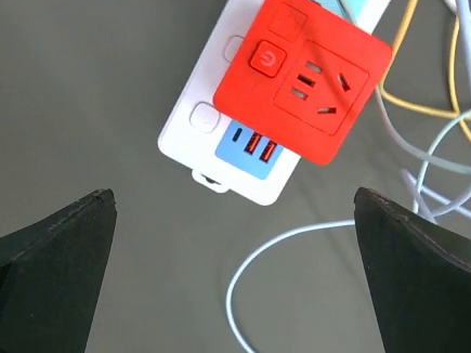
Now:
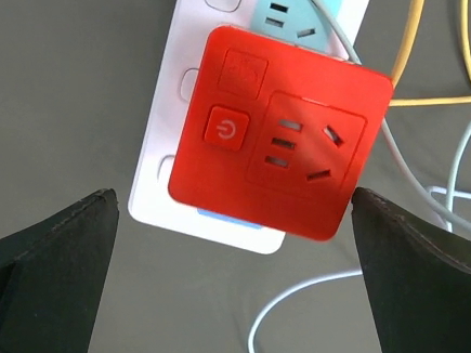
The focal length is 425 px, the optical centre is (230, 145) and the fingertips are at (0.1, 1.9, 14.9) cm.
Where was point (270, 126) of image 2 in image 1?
[299, 65]
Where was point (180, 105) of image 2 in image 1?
[222, 62]
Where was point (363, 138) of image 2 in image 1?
[364, 89]
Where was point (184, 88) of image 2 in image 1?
[228, 50]
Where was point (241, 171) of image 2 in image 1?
[272, 95]
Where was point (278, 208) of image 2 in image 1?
[293, 131]
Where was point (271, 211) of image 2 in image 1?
[287, 132]
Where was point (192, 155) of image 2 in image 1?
[238, 74]
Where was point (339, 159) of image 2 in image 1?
[344, 101]
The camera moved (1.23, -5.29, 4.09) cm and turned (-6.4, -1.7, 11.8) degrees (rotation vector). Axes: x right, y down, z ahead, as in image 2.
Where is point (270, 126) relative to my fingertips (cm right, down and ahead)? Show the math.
In image 1: (299, 65)
Lens distortion: small
With the camera's turn undone = (299, 65) rotated by (6.4, 1.7, -11.8) degrees = (291, 0)
Disparity in y = 0 − 126 = -126 px
Pixels from centre = 0 − 145 = -145 px
Depth = (focal length × move down − pixels from centre × move ahead) ÷ disparity = (425 × (-5.29) − (-145) × 4.09) ÷ (-126) = (-2248.25 − (-593.05)) ÷ (-126) = -1655.2 ÷ (-126) = 13.1 cm
Right of the camera = (x − centre x) × depth ÷ focal length = (270 − 230) × 13.1 ÷ 425 = 1.2 cm
Down from the camera = (y − centre y) × depth ÷ focal length = (126 − 145) × 13.1 ÷ 425 = -0.6 cm
From the fingertips = (right, down, depth) − fingertips = (1.2, -0.6, 13.1) − (0.1, 1.9, 14.9) = (1.1, -2.5, -1.8) cm
Between the fingers? no
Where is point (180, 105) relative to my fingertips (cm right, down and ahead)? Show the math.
In image 1: (222, 62)
Lens distortion: small
With the camera's turn undone = (222, 62) rotated by (6.4, 1.7, -11.8) degrees = (212, 14)
Disparity in y = 14 − 105 = -91 px
Pixels from centre = 14 − 145 = -131 px
Depth = (focal length × move down − pixels from centre × move ahead) ÷ disparity = (425 × (-5.29) − (-131) × 4.09) ÷ (-91) = (-2248.25 − (-535.79)) ÷ (-91) = -1712.46 ÷ (-91) = 18.8 cm
Right of the camera = (x − centre x) × depth ÷ focal length = (180 − 230) × 18.8 ÷ 425 = -2.2 cm
Down from the camera = (y − centre y) × depth ÷ focal length = (105 − 145) × 18.8 ÷ 425 = -1.8 cm
From the fingertips = (right, down, depth) − fingertips = (-2.2, -1.8, 18.8) − (0.1, 1.9, 14.9) = (-2.3, -3.7, 3.9) cm
Between the fingers? no
